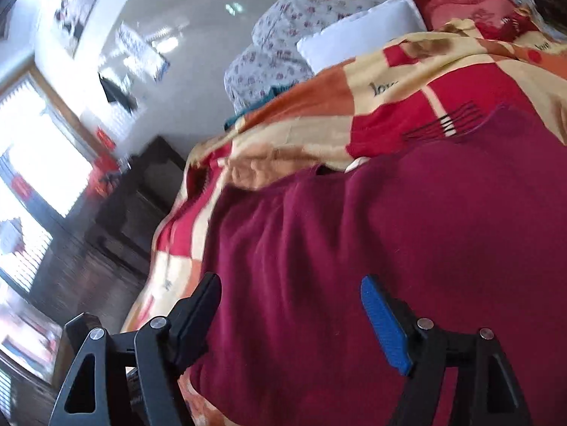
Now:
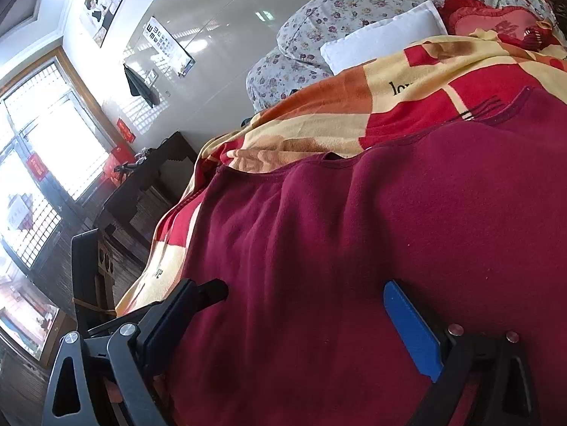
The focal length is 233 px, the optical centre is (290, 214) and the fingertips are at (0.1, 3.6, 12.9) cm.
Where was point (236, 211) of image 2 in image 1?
[243, 225]
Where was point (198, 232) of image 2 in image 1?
[208, 251]
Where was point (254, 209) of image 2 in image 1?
[259, 222]
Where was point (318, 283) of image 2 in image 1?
[327, 293]
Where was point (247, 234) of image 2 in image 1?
[256, 247]
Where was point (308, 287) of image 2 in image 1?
[319, 297]
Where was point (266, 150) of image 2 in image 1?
[257, 159]
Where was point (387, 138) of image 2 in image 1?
[372, 146]
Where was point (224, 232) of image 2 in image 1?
[232, 244]
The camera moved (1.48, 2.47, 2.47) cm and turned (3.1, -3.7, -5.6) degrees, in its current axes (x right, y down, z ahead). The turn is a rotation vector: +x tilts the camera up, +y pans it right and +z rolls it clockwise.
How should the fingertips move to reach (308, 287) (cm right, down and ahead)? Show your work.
In image 1: (319, 297)
Lens distortion: too large to triangulate
Depth ≈ 13.0 cm
Right of the camera ≈ 1.0 cm
Down from the camera ≈ 4.3 cm
From the fingertips = (right, down, depth) - fingertips = (1.0, 4.3, 13.0) - (0.1, 3.6, 12.9) = (0.9, 0.7, 0.1) cm
If I closed now, would that point be between the fingertips? yes
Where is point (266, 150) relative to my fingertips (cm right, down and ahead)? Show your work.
In image 1: (257, 159)
Lens distortion: small
Corrected for the turn = (257, 159) rotated by (-3.1, 3.7, 5.6) degrees = (277, 170)
Parallax in y = 170 - 150 = 20 px
Pixels from centre = 170 - 214 = -44 px
Depth = (focal length · move down - pixels from centre · move ahead) / parallax = (233 · 2.47 - (-44) · 2.47) / 20 = (575.51 - (-108.68)) / 20 = 684.19 / 20 = 34.2 cm
Right of the camera ≈ -3.7 cm
Down from the camera ≈ -9.6 cm
From the fingertips = (right, down, depth) - fingertips = (-3.7, -9.6, 34.2) - (0.1, 3.6, 12.9) = (-3.8, -13.2, 21.3) cm
If I closed now, would that point be between the fingertips? no
